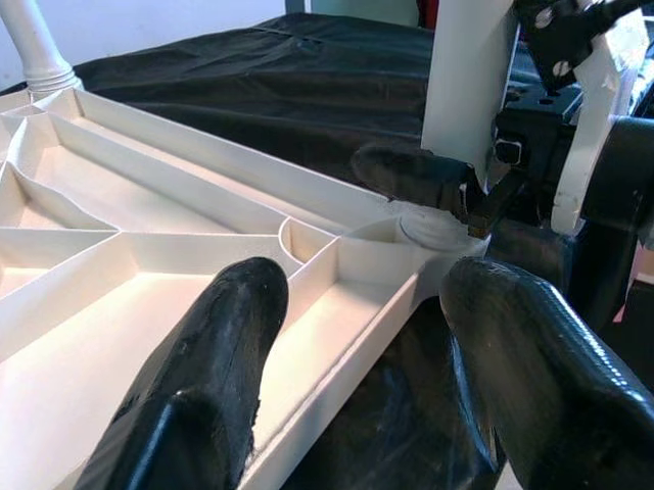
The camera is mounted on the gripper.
depth at point x=582, y=331: 6.5 centimetres
depth at point x=330, y=101: 46.9 centimetres
depth at point x=279, y=246: 23.9 centimetres
depth at point x=534, y=255: 25.8 centimetres
depth at point x=376, y=300: 22.2 centimetres
